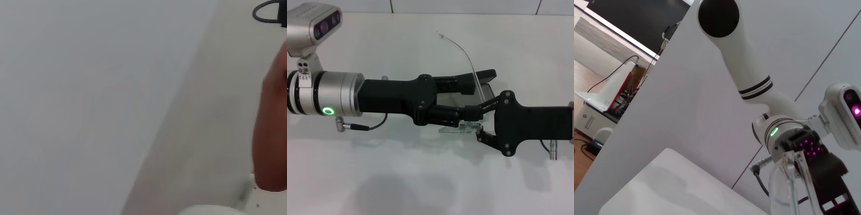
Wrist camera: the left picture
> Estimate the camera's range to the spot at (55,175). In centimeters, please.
76.4 centimeters
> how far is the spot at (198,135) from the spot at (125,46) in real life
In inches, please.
21.6 inches
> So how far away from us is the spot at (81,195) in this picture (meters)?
0.774 meters
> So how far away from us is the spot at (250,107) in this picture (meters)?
1.330 meters
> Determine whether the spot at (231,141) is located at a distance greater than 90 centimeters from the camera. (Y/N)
Y
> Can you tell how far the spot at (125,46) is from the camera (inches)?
30.1 inches
